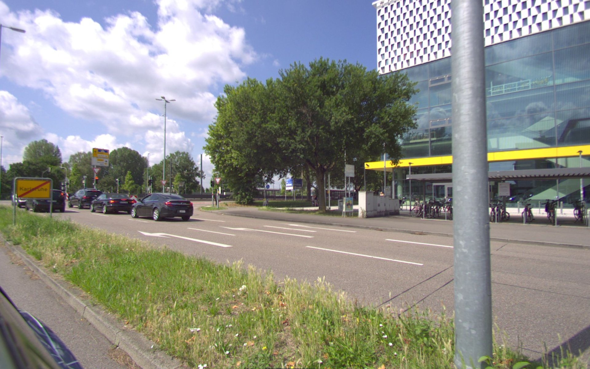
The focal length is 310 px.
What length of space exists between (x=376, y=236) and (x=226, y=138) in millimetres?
31558

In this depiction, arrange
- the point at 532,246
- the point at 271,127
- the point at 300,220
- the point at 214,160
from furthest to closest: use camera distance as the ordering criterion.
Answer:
the point at 214,160 > the point at 271,127 > the point at 300,220 > the point at 532,246

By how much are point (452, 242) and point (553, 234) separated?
5.36m

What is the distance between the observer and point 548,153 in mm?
26261

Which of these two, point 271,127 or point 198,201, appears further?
point 198,201

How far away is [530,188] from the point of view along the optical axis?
91.3 ft

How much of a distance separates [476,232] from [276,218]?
1076 centimetres

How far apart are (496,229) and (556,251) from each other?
4.83 metres

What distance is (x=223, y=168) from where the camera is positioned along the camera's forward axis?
42844 mm

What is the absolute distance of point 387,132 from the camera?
19445 mm

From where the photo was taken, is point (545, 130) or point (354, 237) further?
point (545, 130)

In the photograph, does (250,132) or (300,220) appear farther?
(250,132)

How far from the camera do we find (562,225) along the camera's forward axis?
587 inches

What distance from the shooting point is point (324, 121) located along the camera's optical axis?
59.9 ft

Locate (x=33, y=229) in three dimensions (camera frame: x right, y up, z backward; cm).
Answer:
(-744, -129, -889)

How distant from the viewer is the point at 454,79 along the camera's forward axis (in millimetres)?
1853

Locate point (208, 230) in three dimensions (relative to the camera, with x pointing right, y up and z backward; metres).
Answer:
(-3.26, -1.81, -12.24)

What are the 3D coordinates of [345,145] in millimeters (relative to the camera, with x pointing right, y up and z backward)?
(3605, 2421, -19971)

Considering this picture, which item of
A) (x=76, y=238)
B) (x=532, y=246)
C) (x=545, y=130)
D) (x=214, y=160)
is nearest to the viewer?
(x=76, y=238)

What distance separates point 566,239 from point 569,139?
20373 millimetres

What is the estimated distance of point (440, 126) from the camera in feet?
105

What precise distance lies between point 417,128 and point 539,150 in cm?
1419

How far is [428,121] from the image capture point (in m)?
32.7
